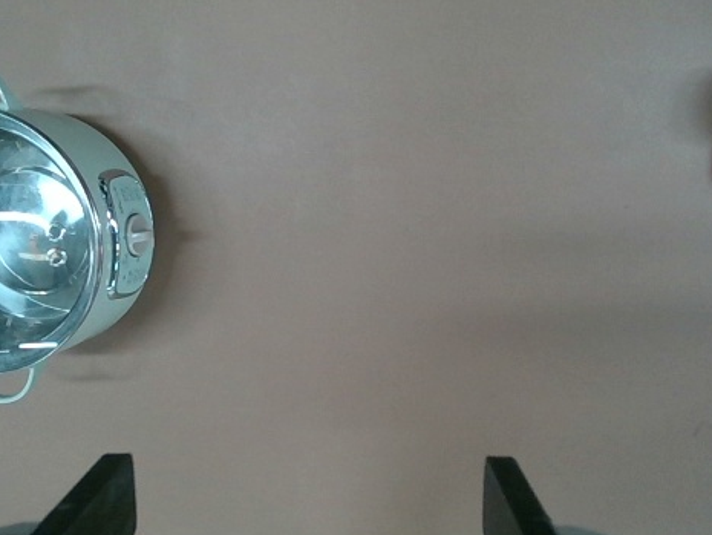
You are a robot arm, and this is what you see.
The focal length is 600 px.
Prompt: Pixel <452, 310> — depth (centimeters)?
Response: 64.1 centimeters

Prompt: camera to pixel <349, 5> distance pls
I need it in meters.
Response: 0.597 meters

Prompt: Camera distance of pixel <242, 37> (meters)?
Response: 0.608 meters

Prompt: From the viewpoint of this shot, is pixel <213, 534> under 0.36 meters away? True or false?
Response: false

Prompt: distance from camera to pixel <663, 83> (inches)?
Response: 23.4 inches

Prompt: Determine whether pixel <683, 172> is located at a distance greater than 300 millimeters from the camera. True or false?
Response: true

